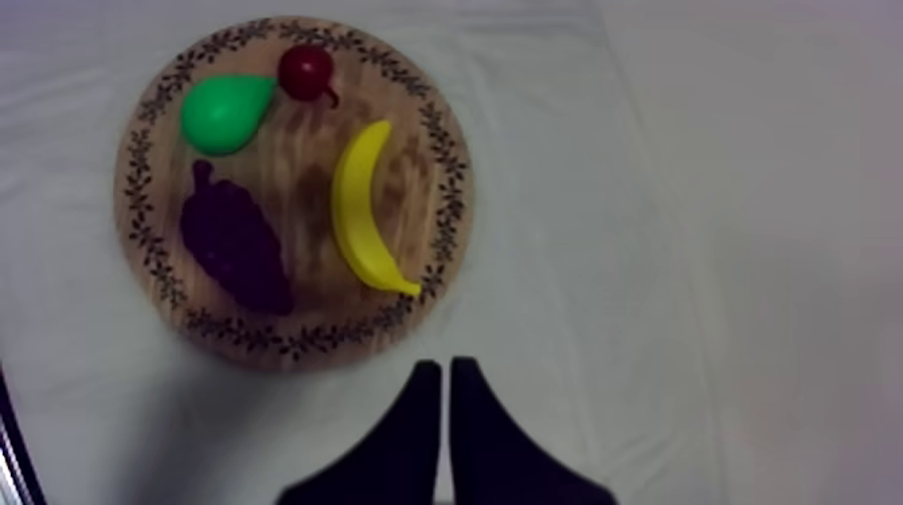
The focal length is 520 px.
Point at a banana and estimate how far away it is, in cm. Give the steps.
Pixel: (364, 208)
Edges: (354, 137), (383, 289)
Apparent size = sqrt((383 - 354)^2 + (289 - 137)^2) = 155 px
True size ≈ 12.1 cm
Distance from the camera = focal length * true size / apparent size = 520 * 12.1 / 155 = 40.6 cm
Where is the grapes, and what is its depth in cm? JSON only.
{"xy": [235, 242], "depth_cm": 34.4}
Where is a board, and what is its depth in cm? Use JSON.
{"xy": [303, 175], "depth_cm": 40.9}
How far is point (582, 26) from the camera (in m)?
0.55
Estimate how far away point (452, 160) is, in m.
0.45
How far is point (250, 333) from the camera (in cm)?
36.9
